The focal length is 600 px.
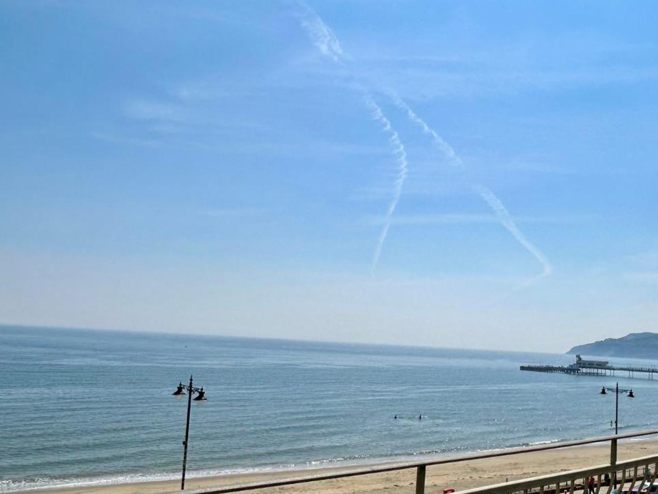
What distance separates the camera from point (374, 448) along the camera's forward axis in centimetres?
4245

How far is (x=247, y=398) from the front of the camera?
66901mm

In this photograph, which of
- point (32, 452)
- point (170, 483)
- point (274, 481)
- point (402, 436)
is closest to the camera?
point (274, 481)

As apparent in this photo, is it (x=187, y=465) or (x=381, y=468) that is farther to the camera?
(x=187, y=465)

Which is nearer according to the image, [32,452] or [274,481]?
[274,481]

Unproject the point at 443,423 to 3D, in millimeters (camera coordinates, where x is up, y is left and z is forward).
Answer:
(-17101, -11079, 55810)

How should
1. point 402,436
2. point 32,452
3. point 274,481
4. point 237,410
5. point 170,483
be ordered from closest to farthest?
point 274,481, point 170,483, point 32,452, point 402,436, point 237,410

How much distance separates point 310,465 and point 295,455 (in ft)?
8.38

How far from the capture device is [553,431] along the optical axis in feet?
173

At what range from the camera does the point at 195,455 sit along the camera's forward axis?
1547 inches

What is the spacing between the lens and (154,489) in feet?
105

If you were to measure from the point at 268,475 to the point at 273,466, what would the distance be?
5.75 feet

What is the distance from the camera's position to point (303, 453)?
40191 millimetres

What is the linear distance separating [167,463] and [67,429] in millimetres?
12891

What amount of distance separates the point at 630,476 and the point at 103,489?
3362cm

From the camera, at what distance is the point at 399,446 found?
4381 cm

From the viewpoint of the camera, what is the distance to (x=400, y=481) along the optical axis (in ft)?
114

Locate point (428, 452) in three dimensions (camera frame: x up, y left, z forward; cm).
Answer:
(-1497, -723, 4180)

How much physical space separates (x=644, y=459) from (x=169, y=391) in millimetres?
72270

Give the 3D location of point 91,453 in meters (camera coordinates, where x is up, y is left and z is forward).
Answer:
(-13.43, 15.17, 39.45)

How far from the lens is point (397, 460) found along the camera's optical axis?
3806 centimetres

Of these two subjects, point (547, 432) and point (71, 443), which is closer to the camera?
point (71, 443)

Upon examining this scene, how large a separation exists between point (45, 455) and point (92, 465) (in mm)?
3569
